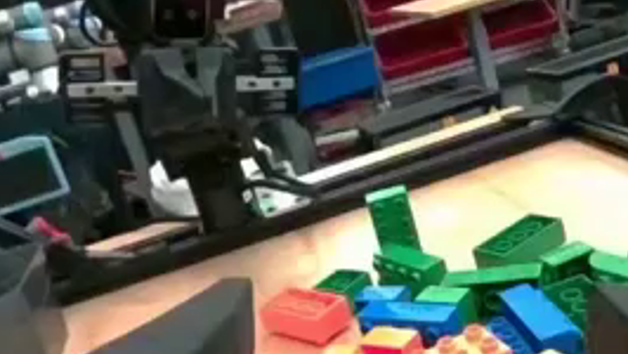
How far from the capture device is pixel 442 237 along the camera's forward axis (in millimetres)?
642

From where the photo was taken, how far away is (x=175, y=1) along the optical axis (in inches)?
23.10

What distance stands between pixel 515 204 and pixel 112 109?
34.8cm

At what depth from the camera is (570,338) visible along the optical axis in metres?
0.391

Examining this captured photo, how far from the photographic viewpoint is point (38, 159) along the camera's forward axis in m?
2.677

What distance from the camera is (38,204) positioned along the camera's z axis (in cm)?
270.7

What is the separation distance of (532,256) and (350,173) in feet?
1.089

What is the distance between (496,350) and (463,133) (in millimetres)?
508

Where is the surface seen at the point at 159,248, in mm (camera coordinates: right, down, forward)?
(-150, 70, 759)

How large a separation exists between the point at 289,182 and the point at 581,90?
0.326m

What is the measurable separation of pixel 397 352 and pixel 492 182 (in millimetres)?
339

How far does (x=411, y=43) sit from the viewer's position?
184.69 inches

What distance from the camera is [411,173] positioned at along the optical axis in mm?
791

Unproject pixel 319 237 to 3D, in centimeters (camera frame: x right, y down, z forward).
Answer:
(0.7, 5.7, 72.7)

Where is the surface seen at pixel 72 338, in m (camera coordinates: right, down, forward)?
(-0.208, 0.140, 0.674)

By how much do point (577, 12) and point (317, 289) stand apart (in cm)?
397.7

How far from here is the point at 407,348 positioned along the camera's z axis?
1.420 feet

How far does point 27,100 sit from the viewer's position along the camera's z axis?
2701 millimetres
